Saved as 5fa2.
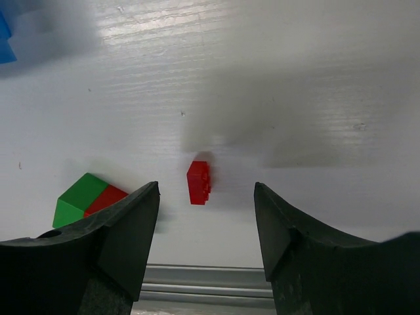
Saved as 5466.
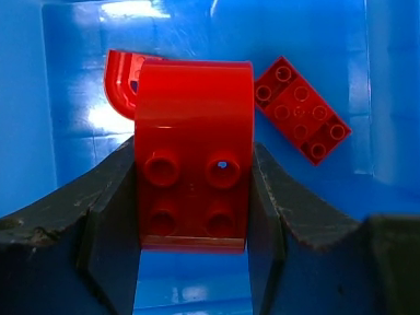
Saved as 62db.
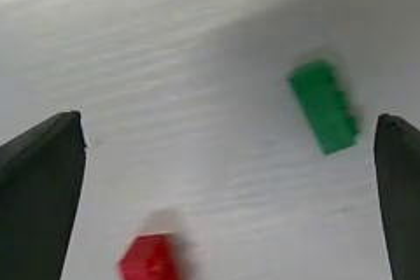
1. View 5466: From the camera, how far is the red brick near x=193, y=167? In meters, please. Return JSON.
{"result_m": 0.120}
